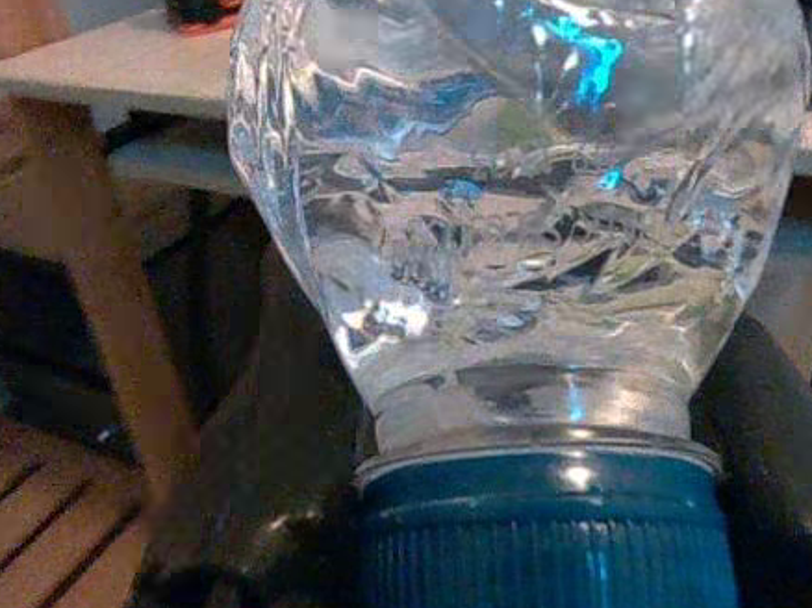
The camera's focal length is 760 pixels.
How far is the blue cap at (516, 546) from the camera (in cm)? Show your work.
Real span ≈ 2.9 cm
Opposite edges: (360, 546), (727, 546)
Apparent span = 727 - 360 = 367 px
Depth = focal length * real span / apparent span = 760 * 2.9 / 367 = 6.0 cm
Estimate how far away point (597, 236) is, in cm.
6.9
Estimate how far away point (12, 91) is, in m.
0.530
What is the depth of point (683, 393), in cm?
6.5
